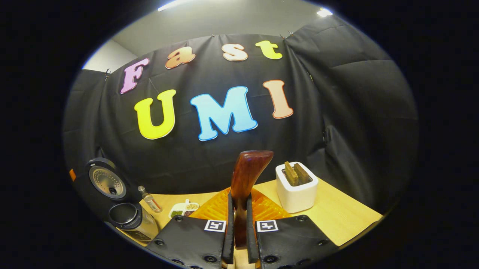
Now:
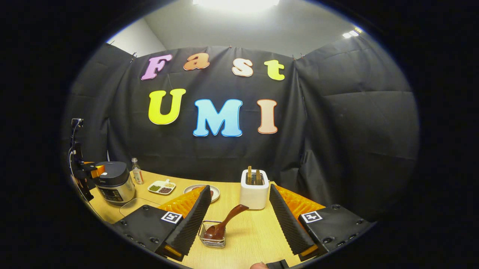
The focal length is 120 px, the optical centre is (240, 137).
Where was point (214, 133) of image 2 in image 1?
[225, 131]
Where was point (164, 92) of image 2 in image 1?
[150, 100]
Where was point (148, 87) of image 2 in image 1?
[131, 99]
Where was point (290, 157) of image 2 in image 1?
[314, 139]
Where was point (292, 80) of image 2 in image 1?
[290, 58]
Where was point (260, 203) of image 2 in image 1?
[309, 202]
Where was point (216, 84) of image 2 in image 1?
[209, 75]
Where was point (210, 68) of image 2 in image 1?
[197, 60]
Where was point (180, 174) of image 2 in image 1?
[199, 189]
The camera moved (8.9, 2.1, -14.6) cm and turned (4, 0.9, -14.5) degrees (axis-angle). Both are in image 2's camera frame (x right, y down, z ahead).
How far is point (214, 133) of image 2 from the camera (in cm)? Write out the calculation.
In image 1: (225, 131)
Lens distortion: small
Without the rotation = (225, 131) rotated by (-4, -0.9, 14.5) degrees = (224, 135)
Parallax in x = 224 - 214 = 10 px
Pixels from centre = 224 - 240 = -16 px
Depth = (focal length * move right - pixels from centre * move ahead) / parallax = (120 * 8.9 - (-16) * (-14.6)) / 10 = (1068 - 233.6) / 10 = 834.4 / 10 = 83.4 cm
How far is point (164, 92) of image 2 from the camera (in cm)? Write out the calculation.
In image 1: (150, 100)
Lens distortion: too large to triangulate
Estimated depth: about 75.2 cm
